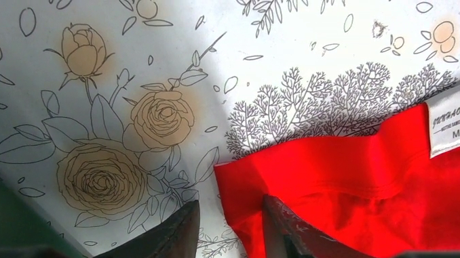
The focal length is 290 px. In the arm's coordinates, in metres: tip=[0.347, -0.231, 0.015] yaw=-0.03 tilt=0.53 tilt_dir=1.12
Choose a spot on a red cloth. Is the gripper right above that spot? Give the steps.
Red cloth: at (395, 201)
Where the gripper would land: (231, 202)
Gap right in the image ~ 0.094 m
Gap up in the image ~ -0.008 m
Image right, in the arm's axes = (cos(yaw), sin(yaw)) = (cos(-0.03), sin(-0.03)) = (1.000, -0.030)
Image up, in the arm's axes = (-sin(yaw), cos(yaw)) = (0.030, 1.000)
Move = gap right * image right + gap up * image up = 0.094 * (1.000, -0.030) + (-0.008) * (0.030, 1.000) = (0.094, -0.011) m
New position = tip + move = (0.347, -0.231) + (0.094, -0.011) = (0.441, -0.242) m
Distance to move = sqrt(0.094**2 + (-0.011)**2) = 0.095 m
Lined up (within 0.02 m)? 0.095 >= 0.02, so no
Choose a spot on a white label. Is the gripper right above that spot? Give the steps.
White label: at (454, 106)
Where the gripper would land: (231, 202)
Gap right in the image ~ 0.121 m
Gap up in the image ~ 0.045 m
Image right, in the arm's axes = (cos(yaw), sin(yaw)) = (cos(-0.03), sin(-0.03)) = (1.000, -0.030)
Image up, in the arm's axes = (-sin(yaw), cos(yaw)) = (0.030, 1.000)
Move = gap right * image right + gap up * image up = 0.121 * (1.000, -0.030) + 0.045 * (0.030, 1.000) = (0.122, 0.041) m
New position = tip + move = (0.347, -0.231) + (0.122, 0.041) = (0.469, -0.190) m
Distance to move = sqrt(0.122**2 + 0.041**2) = 0.129 m
Lined up (within 0.02 m)? 0.129 >= 0.02, so no
